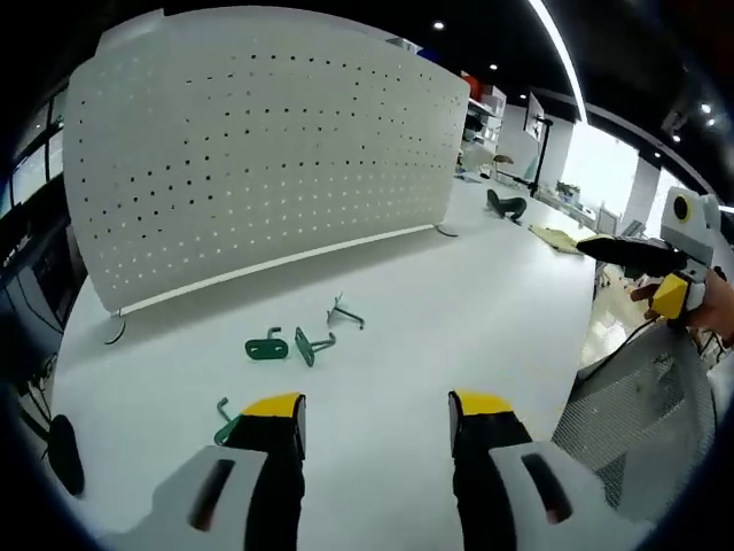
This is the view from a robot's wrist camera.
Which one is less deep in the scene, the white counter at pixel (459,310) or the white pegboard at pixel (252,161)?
white pegboard
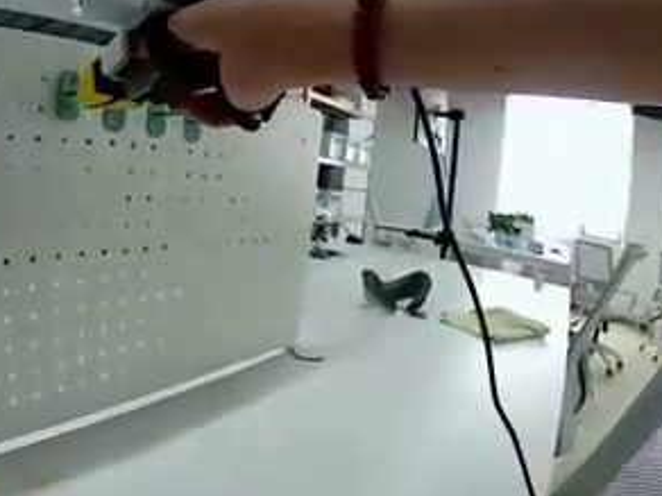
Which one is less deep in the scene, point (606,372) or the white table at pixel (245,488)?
white table at pixel (245,488)
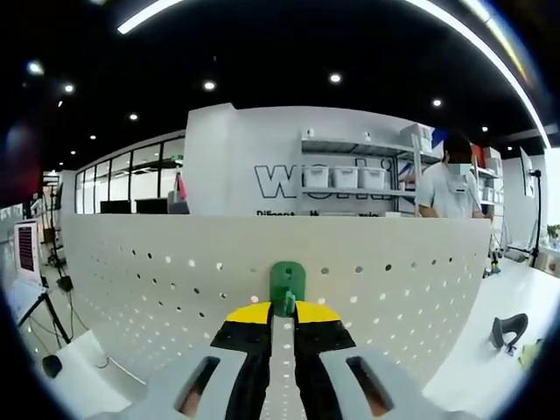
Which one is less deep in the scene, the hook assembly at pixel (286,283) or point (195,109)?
hook assembly at pixel (286,283)
